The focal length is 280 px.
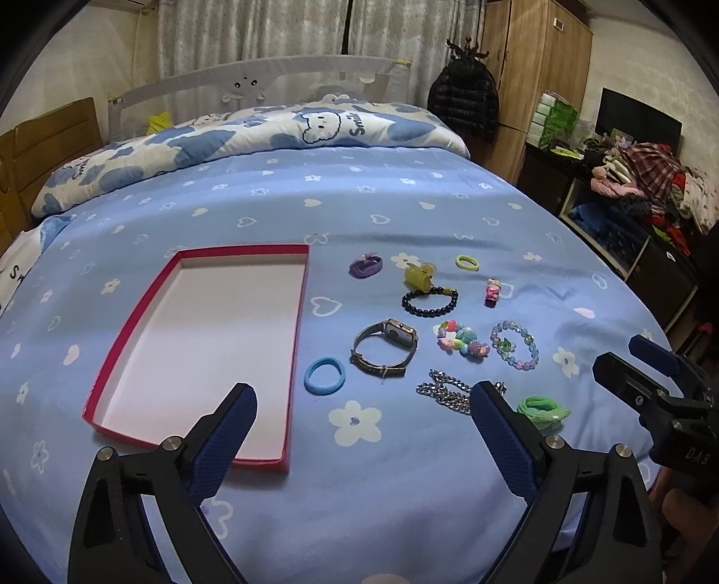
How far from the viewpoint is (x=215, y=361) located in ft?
0.81

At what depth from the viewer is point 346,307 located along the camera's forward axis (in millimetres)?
321

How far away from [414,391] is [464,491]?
10.2 cm

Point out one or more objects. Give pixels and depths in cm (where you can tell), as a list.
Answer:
- black bead bracelet (430,303)
- red-rimmed white tray (296,324)
- pink clip (493,291): 34.2 cm
- watch (384,348): 27.7 cm
- cluttered cabinet (628,215)
- yellow-green ring (468,263)

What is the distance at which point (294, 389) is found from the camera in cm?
23.1

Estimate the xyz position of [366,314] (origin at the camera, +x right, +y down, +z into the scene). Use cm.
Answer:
(0.3, 0.8, 31.6)

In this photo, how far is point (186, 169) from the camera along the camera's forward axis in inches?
29.28

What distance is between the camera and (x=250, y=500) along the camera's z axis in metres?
0.15

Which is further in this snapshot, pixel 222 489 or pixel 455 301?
pixel 455 301

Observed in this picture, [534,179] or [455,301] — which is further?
[534,179]

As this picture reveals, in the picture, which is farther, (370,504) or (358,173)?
(358,173)

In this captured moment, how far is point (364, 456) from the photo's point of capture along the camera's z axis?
0.19m

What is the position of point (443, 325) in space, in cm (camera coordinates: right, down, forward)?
(8.6, 1.9, 29.1)

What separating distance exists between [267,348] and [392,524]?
0.654ft

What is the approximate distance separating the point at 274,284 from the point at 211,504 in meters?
0.27

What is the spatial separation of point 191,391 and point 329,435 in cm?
13.9

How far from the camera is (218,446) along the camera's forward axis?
0.233ft

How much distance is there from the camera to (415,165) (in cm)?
81.1
